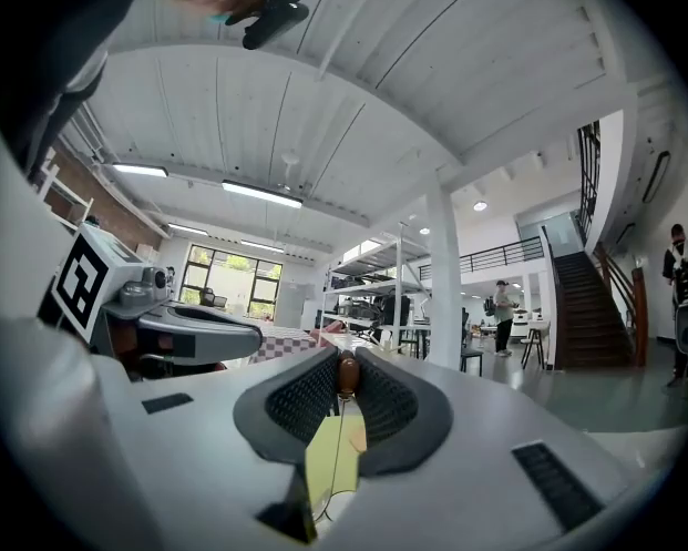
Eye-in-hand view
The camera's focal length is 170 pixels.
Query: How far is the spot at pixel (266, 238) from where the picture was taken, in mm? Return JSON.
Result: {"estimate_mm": 3937}
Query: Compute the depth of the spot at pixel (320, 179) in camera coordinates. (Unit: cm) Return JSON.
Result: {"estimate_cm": 215}
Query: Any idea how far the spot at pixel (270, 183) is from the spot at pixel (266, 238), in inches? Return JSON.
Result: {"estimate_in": 74}
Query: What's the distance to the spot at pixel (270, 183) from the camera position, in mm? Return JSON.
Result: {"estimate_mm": 2305}
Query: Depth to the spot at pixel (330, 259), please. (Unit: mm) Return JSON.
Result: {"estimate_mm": 4955}
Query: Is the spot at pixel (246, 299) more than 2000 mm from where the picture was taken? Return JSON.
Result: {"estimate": true}
